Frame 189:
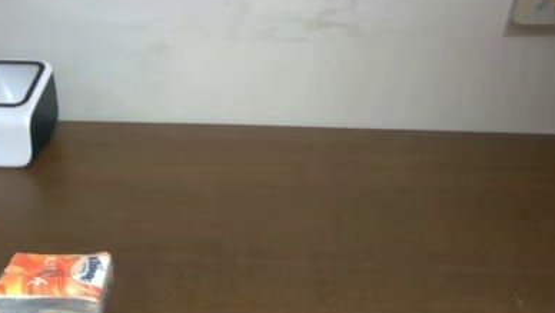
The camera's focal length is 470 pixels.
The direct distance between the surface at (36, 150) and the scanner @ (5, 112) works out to 57 mm.
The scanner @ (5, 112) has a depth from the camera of 455 mm.
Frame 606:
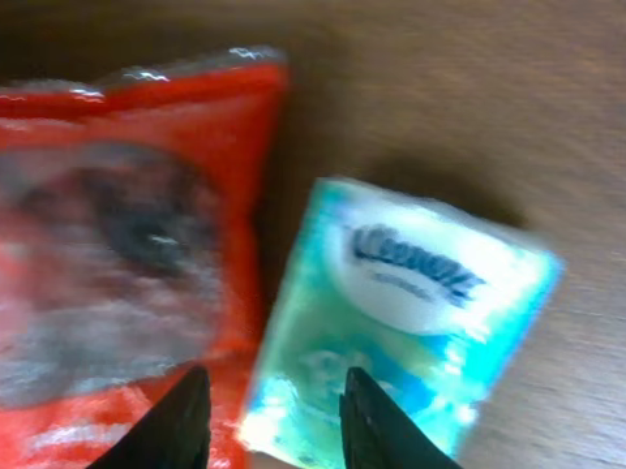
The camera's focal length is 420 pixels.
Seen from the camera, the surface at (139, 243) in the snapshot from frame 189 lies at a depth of 386 mm.
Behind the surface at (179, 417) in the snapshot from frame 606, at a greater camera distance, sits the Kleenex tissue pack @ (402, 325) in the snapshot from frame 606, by 25 mm.
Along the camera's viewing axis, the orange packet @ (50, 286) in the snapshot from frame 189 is 286 mm out.
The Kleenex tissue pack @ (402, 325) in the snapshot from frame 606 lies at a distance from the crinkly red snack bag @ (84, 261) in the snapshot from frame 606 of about 81 mm.
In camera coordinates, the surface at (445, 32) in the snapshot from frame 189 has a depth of 596 mm.
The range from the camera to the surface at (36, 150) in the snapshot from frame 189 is 492 mm.
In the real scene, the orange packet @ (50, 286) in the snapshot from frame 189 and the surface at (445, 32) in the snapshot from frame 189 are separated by 521 mm, point to point.
